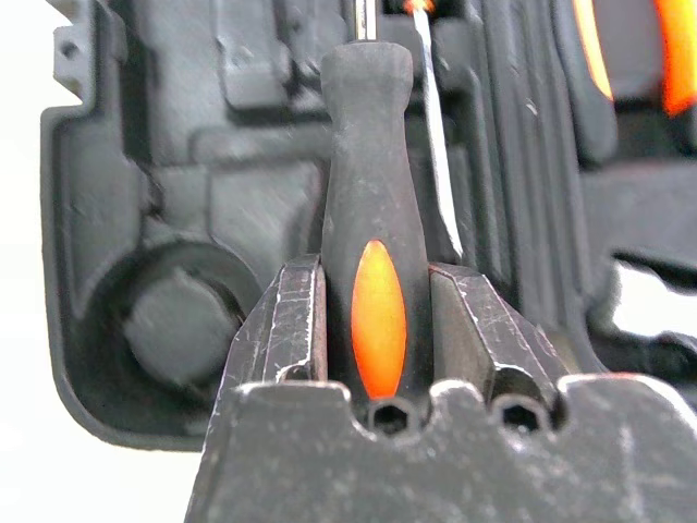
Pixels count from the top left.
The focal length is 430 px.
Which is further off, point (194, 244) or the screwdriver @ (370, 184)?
point (194, 244)

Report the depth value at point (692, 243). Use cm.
12.3 cm

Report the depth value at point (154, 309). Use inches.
5.1 in

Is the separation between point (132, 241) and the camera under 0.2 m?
yes

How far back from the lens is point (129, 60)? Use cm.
14.2 cm

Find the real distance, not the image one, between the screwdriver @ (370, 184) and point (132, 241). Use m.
0.081 m

